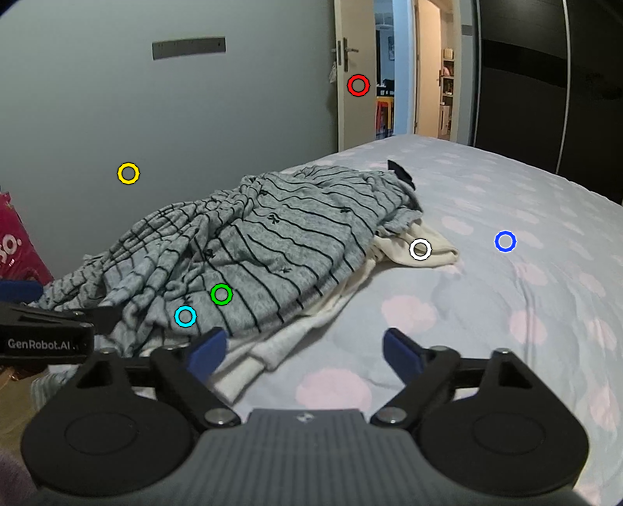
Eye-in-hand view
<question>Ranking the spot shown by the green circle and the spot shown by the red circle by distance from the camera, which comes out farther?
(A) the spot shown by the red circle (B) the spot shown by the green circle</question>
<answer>A</answer>
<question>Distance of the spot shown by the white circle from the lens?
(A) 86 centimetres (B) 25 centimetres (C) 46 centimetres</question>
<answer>C</answer>
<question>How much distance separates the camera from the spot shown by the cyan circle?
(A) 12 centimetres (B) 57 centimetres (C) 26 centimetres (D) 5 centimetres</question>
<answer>C</answer>
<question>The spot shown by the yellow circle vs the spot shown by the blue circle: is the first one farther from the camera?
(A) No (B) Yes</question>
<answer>B</answer>
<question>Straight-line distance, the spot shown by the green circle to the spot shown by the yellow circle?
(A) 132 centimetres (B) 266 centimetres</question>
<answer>A</answer>
